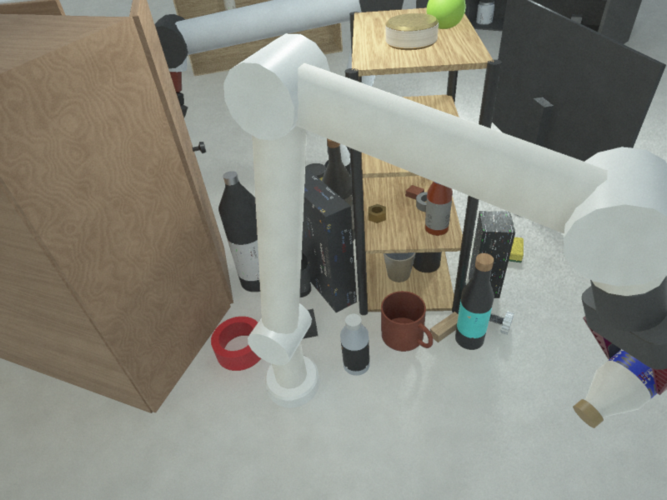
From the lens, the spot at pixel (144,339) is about 822 millimetres away.
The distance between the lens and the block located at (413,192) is 1033 millimetres.
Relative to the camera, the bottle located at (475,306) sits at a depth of 858 millimetres.
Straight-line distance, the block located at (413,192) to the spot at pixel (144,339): 639 millimetres.
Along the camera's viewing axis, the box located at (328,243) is 910 millimetres out.
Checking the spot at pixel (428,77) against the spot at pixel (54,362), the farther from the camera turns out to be the spot at pixel (428,77).
